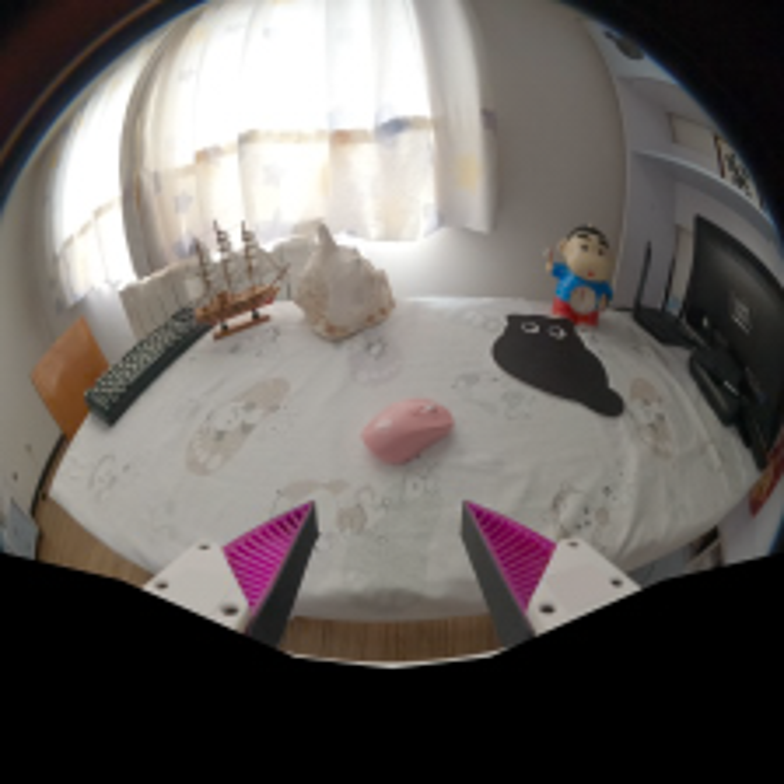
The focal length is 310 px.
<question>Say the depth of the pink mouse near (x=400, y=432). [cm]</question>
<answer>33.2 cm</answer>
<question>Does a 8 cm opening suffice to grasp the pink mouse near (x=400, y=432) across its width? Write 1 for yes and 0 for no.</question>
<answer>1</answer>
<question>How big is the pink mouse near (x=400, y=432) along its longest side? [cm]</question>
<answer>9.2 cm</answer>
